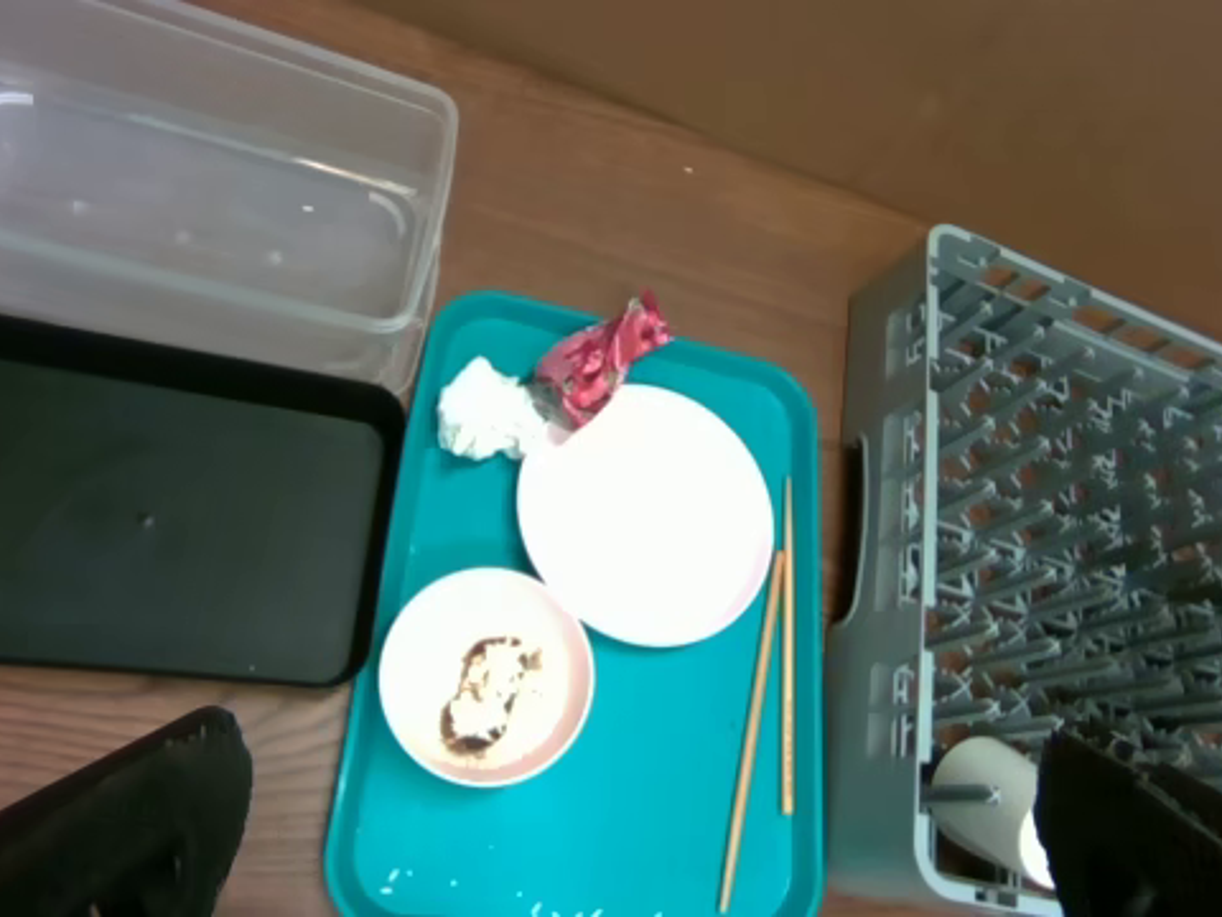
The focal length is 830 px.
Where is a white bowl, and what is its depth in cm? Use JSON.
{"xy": [482, 602], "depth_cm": 49.1}
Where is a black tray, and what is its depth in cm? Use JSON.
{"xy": [110, 495], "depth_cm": 46.8}
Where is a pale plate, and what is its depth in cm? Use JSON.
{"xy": [647, 510], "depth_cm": 58.6}
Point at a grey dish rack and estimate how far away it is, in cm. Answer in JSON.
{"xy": [1065, 429], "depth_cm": 72.8}
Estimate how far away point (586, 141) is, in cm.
69.5
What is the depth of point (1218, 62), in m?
0.627
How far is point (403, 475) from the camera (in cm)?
52.2
